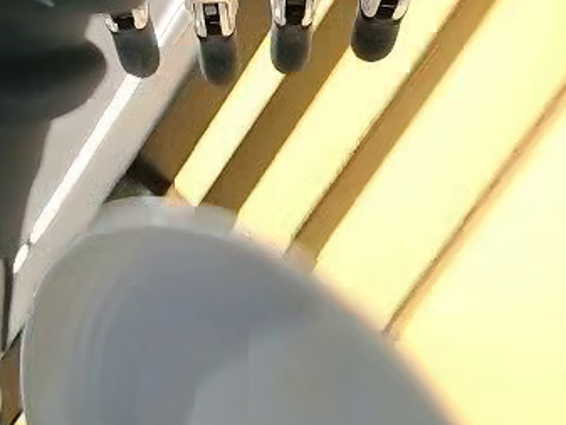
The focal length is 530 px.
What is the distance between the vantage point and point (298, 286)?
0.21 metres

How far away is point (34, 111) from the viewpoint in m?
0.06

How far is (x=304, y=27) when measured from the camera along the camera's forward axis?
0.595 feet

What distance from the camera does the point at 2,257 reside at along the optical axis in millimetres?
68

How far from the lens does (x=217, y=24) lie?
17.7cm

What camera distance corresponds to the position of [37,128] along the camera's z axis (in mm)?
61

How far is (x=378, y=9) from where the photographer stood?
6.22 inches

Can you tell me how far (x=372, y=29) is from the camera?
0.17 meters
